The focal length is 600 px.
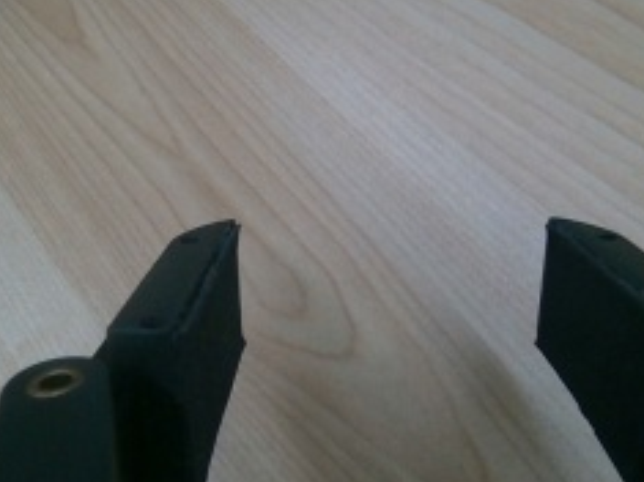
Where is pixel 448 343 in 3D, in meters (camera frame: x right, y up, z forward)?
(0.026, -0.021, 0.124)

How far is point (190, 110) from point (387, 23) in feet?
0.197

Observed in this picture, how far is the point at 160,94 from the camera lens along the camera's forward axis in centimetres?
16.0

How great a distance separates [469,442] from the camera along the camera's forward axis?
0.378ft

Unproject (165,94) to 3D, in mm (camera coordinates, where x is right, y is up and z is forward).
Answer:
(-42, 39, 160)

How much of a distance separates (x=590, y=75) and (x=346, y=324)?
0.092m

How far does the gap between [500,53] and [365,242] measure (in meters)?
0.066

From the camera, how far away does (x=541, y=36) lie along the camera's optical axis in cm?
15.8

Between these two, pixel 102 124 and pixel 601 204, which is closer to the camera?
pixel 601 204

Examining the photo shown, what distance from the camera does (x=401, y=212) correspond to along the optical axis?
138 mm

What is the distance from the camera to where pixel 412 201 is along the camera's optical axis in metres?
0.139

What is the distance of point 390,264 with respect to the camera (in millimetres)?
133

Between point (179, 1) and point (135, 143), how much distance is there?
0.051 metres

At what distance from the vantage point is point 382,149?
147 millimetres

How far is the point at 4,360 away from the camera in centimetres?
13.1

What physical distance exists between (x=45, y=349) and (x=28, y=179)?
46 mm

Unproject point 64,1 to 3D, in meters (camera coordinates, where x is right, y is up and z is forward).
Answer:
(-0.078, 0.073, 0.180)

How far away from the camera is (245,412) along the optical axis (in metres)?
0.122

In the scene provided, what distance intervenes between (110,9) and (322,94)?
0.073m

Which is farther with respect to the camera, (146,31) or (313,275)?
(146,31)

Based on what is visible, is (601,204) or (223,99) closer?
(601,204)
